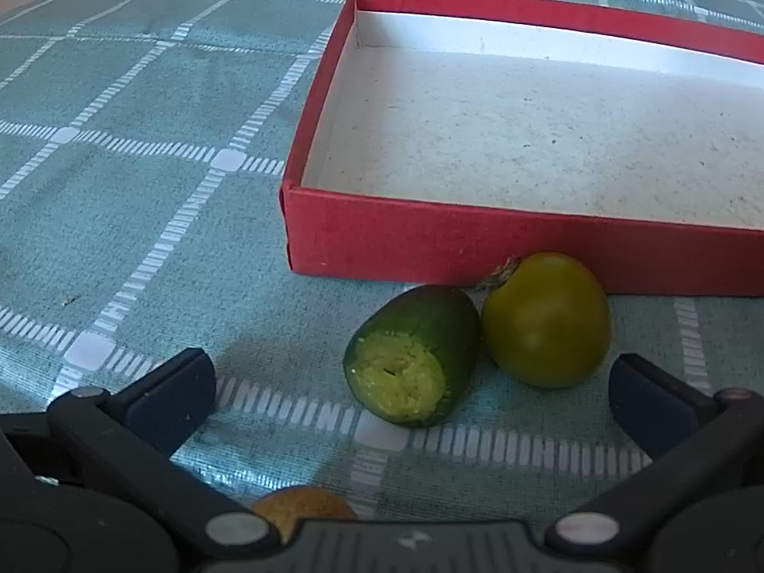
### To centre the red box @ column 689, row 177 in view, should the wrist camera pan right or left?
right

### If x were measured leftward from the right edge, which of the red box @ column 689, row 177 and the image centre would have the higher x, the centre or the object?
the centre

